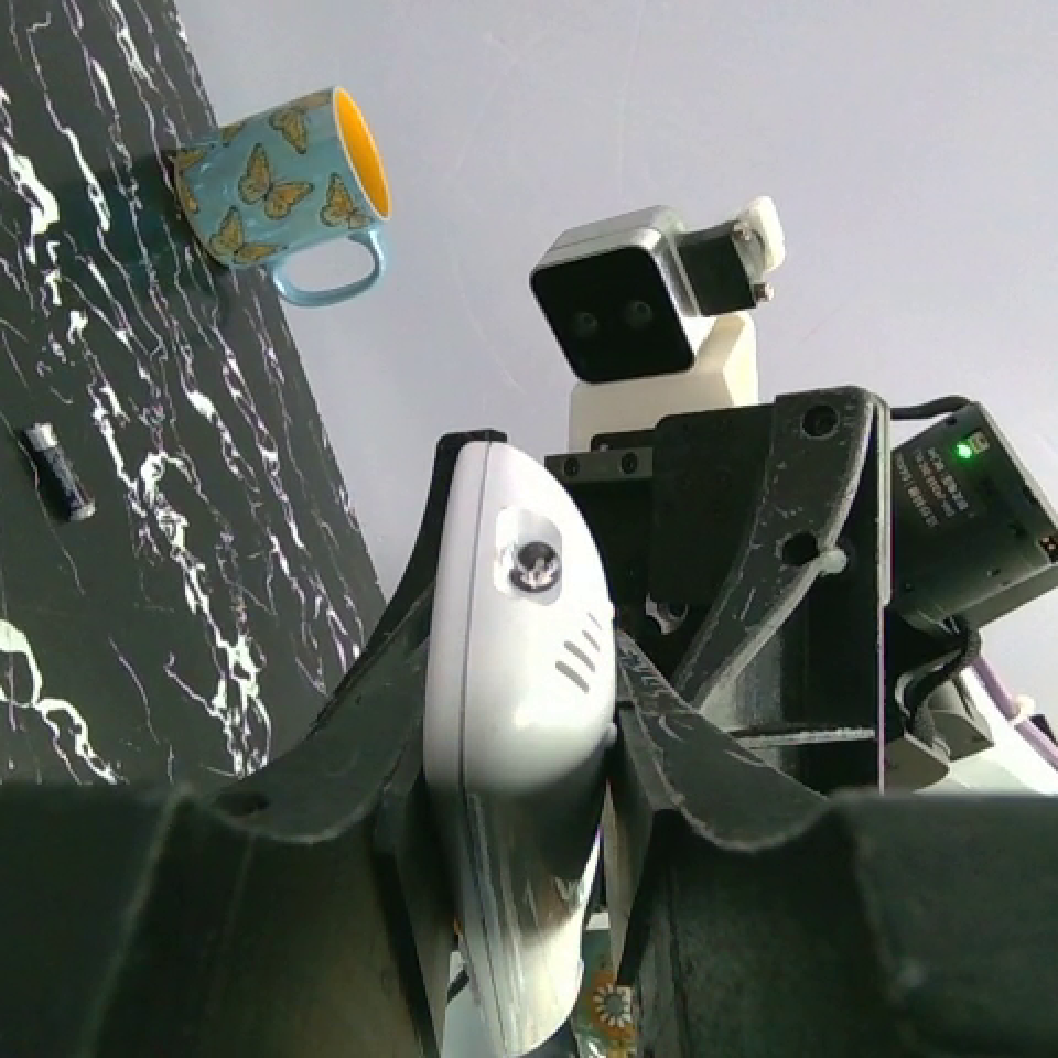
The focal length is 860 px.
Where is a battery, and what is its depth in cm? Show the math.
Pixel: (40, 435)
Edges: (35, 427), (85, 519)
Size in pixels = √((85 - 35)² + (519 - 427)²) = 105 px
Real size ≈ 4.3 cm
Distance = focal length · real size / size in pixels = 860 · 4.3 / 105 = 35.2 cm
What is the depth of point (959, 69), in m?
0.634
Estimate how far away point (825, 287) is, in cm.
68.7
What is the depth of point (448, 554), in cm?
9.3
